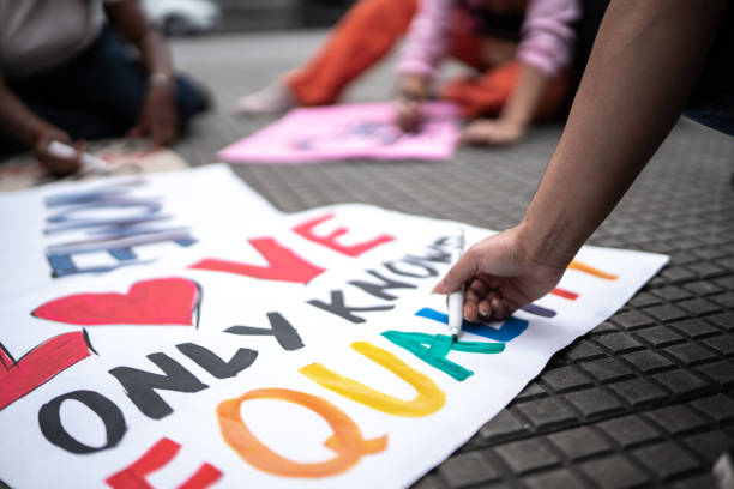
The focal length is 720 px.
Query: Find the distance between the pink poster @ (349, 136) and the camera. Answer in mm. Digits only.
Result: 1644
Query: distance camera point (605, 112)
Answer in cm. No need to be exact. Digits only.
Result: 64
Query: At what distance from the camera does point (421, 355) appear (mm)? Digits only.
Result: 755
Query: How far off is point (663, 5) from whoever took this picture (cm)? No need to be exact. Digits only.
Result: 60
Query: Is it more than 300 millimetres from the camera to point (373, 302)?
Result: yes
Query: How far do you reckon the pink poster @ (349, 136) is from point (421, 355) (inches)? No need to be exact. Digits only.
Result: 38
